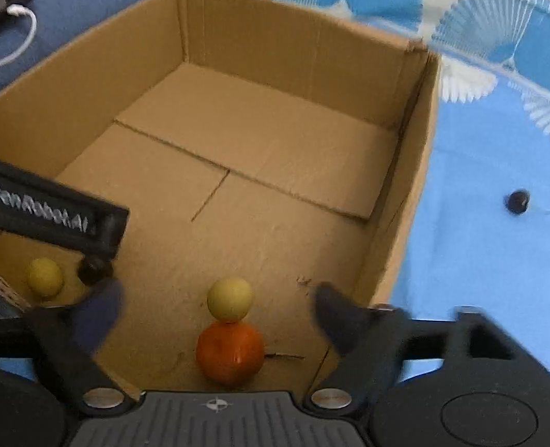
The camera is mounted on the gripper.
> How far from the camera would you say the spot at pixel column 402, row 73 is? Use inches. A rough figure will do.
About 13 in
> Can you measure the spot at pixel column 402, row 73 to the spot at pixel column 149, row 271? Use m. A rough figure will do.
About 0.28 m
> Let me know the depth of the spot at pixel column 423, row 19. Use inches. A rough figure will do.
About 21 in
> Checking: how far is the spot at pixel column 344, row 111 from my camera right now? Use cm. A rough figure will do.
About 39 cm
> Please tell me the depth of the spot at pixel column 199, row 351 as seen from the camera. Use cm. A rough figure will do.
About 21 cm
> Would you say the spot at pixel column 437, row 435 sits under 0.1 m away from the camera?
Yes
